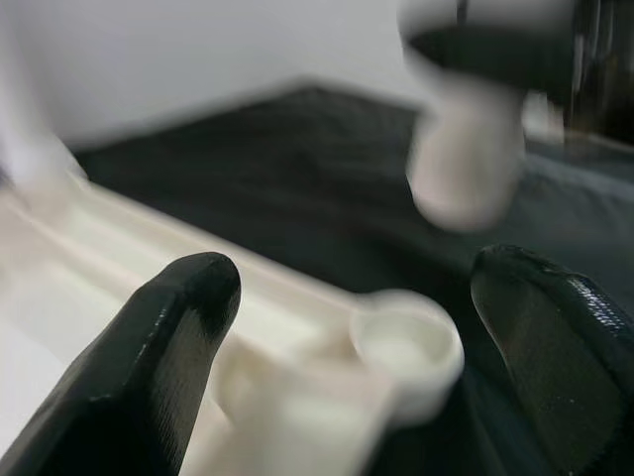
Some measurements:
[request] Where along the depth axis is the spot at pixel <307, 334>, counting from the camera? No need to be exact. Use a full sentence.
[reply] From the lens, the spot at pixel <307, 334> is about 23 cm away.
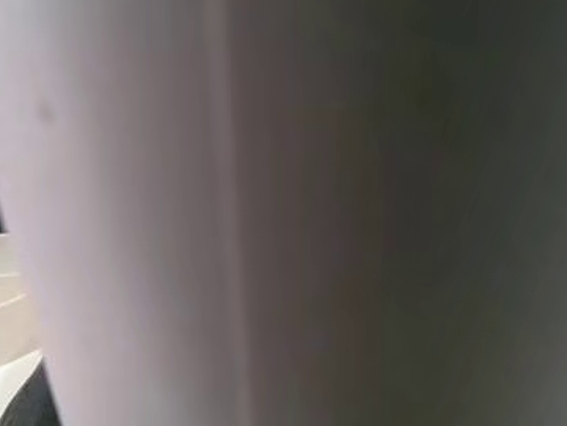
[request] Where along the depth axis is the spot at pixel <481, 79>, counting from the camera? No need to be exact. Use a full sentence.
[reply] From the lens, the spot at pixel <481, 79> is about 4 cm away.
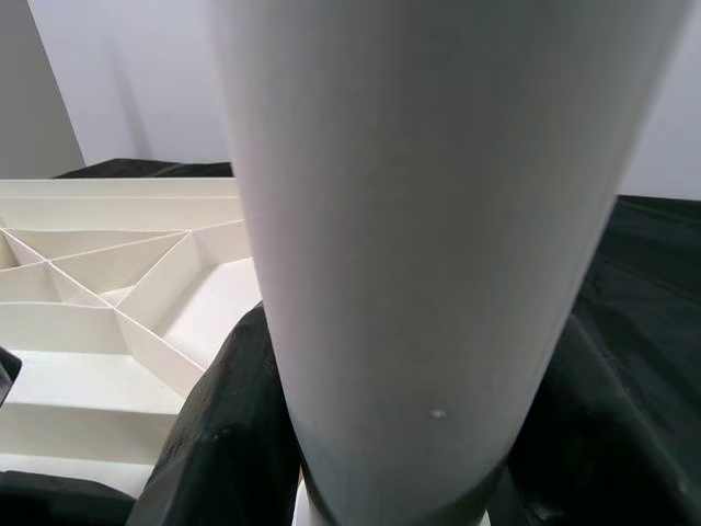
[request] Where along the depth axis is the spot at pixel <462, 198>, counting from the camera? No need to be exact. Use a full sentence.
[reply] From the lens, the spot at pixel <462, 198> is about 5 cm away.
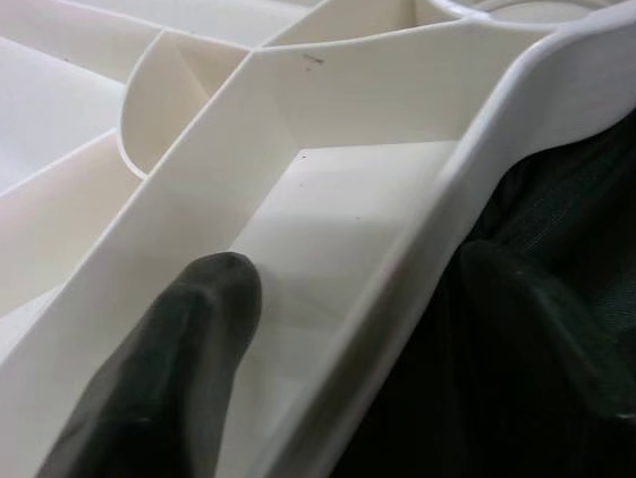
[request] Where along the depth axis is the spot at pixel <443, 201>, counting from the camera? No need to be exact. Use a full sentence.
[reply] From the lens, the spot at pixel <443, 201> is about 8 cm away.
